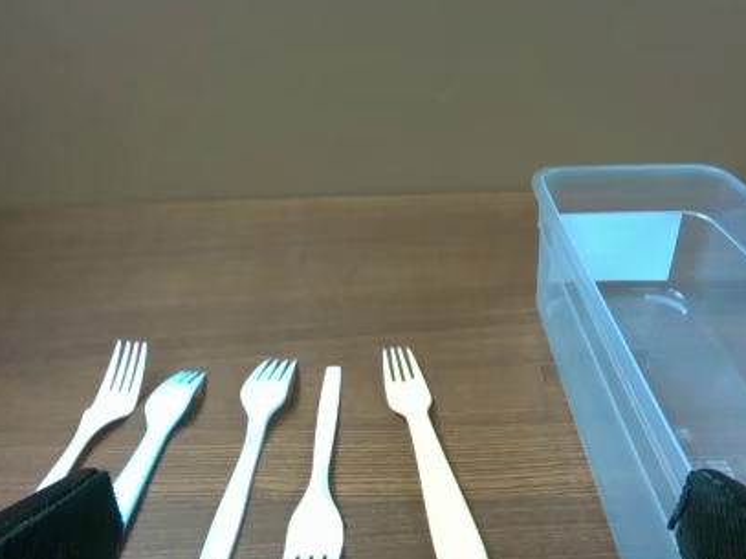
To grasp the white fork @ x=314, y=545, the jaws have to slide left.
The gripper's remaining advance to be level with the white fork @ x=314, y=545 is 12 centimeters.
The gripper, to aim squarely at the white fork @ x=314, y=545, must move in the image down.
